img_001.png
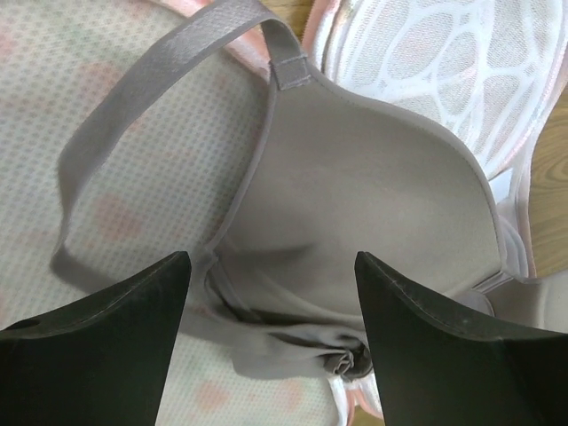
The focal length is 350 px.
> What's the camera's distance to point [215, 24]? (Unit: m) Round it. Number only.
0.10
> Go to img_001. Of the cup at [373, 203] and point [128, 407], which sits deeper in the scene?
cup at [373, 203]
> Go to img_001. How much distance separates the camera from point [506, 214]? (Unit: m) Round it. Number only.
0.25
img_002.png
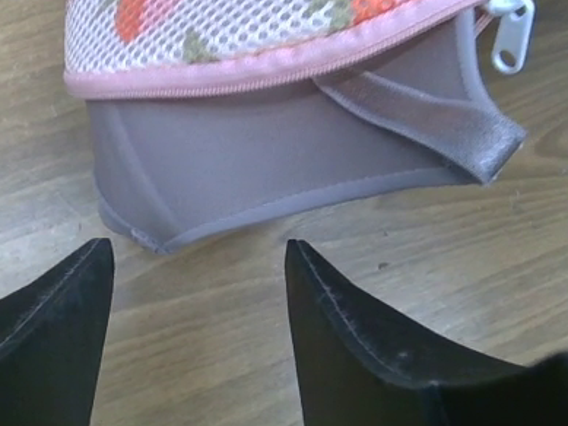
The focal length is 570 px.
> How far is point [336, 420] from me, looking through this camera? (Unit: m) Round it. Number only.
0.09
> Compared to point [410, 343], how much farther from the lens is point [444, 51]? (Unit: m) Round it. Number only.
0.05
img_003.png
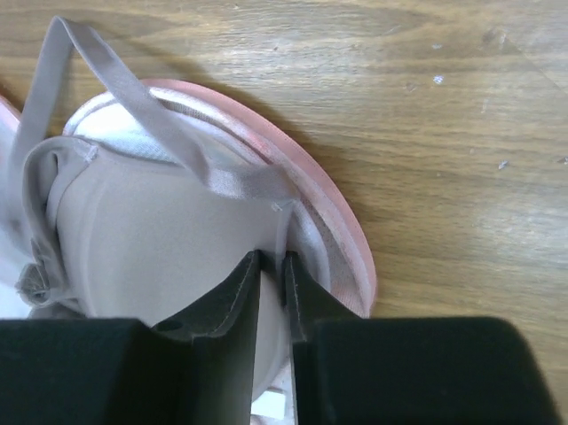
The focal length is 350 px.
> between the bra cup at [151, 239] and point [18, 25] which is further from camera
point [18, 25]
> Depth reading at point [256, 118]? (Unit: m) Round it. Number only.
0.14
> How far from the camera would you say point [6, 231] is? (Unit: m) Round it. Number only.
0.20
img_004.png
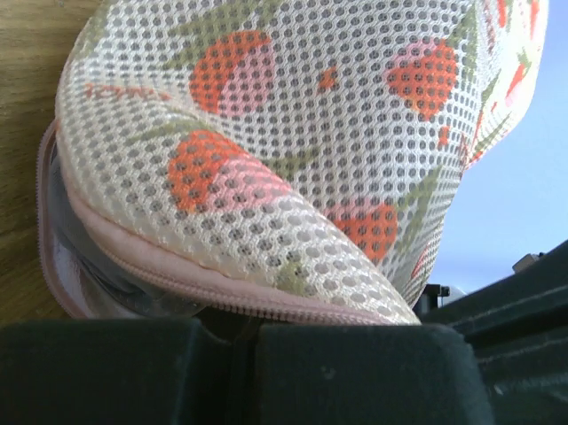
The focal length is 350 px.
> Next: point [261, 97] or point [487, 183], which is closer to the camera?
point [261, 97]
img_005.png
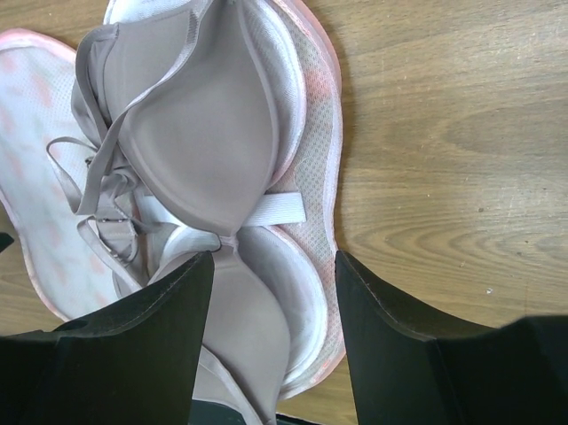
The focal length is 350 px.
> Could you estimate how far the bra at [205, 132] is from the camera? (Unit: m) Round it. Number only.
0.22
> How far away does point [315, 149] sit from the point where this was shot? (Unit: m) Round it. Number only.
0.22
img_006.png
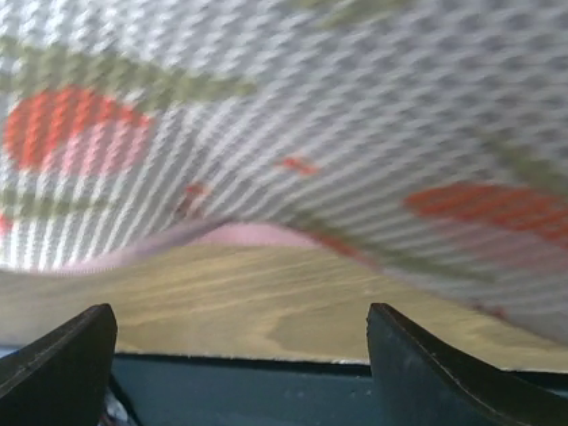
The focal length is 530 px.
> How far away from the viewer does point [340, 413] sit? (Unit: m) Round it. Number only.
0.26
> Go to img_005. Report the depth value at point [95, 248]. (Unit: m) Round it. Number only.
0.26
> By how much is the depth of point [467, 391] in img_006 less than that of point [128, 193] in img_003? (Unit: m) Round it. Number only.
0.07
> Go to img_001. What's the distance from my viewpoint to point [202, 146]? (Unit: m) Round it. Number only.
0.16
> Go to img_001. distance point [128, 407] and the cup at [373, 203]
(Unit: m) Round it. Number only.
0.12
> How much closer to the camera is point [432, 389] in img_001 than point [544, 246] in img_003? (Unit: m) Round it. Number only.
0.05
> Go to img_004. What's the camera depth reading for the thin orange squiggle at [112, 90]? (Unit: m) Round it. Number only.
0.09
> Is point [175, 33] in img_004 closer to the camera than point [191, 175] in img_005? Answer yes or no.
yes
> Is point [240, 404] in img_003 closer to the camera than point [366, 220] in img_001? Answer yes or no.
yes
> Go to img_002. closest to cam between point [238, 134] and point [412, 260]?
point [238, 134]
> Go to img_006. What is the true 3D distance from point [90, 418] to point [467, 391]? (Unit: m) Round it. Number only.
0.09
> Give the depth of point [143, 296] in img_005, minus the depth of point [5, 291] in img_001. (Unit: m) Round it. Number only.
-0.05
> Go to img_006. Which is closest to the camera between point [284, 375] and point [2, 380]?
point [2, 380]
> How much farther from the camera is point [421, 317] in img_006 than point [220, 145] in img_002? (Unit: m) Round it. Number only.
0.03
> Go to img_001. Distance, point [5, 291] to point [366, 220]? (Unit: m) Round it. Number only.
0.16
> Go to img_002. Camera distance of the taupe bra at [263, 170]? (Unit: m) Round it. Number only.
0.16
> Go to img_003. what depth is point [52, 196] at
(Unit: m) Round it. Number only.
0.17
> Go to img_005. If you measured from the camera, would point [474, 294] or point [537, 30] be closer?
point [537, 30]
